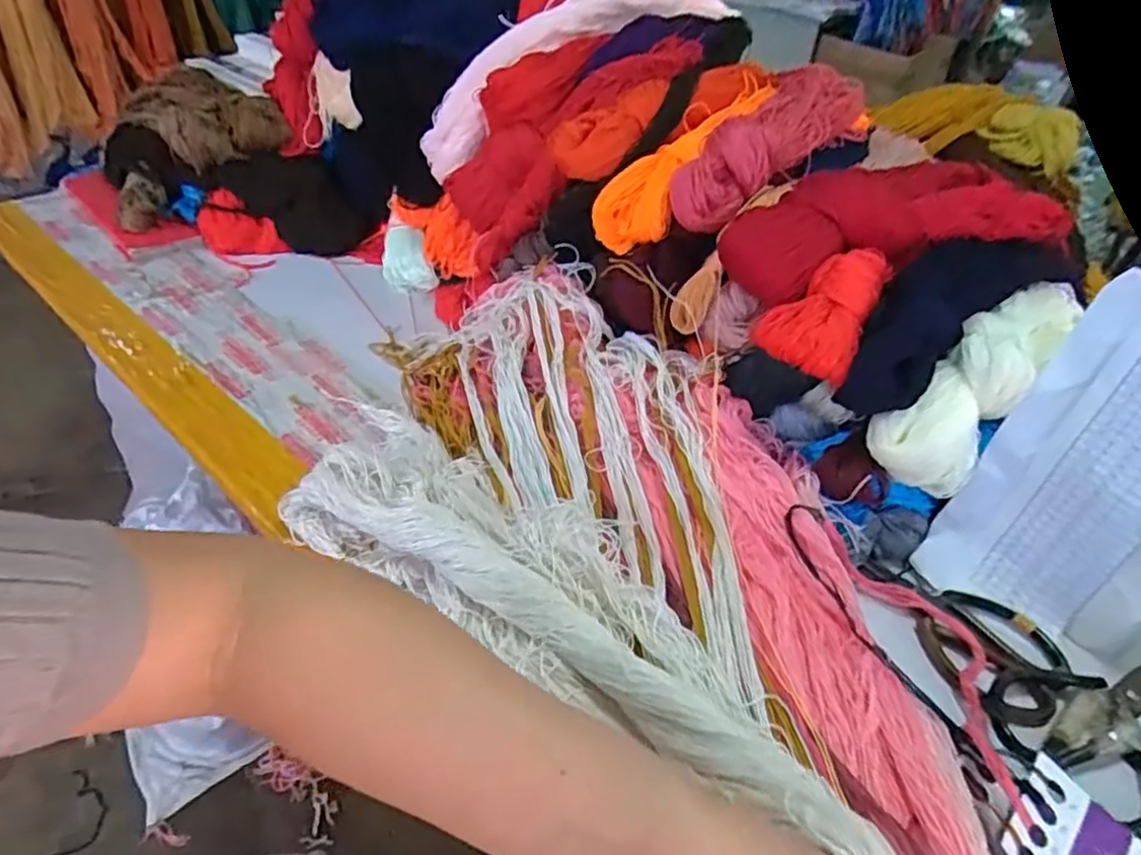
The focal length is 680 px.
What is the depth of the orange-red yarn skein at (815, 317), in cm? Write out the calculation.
Edge pixels: (872, 249), (812, 377)
True size ≈ 11.9 cm
Size in the image = √((872 - 812)² + (377 - 249)²) = 141 px
Distance from the camera = focal length × true size / size in the image = 680 × 11.9 / 141 = 57.4 cm
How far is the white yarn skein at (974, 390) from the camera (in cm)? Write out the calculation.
Edge pixels: (1072, 289), (890, 478)
True size ≈ 21.9 cm
Size in the image = √((1072 - 890)² + (478 - 289)²) = 262 px
Distance from the camera = focal length × true size / size in the image = 680 × 21.9 / 262 = 56.8 cm
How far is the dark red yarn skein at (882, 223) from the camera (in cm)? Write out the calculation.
Edge pixels: (728, 278), (1065, 207)
True size ≈ 31.4 cm
Size in the image = √((1065 - 728)² + (278 - 207)²) = 344 px
Distance from the camera = focal length × true size / size in the image = 680 × 31.4 / 344 = 62.1 cm
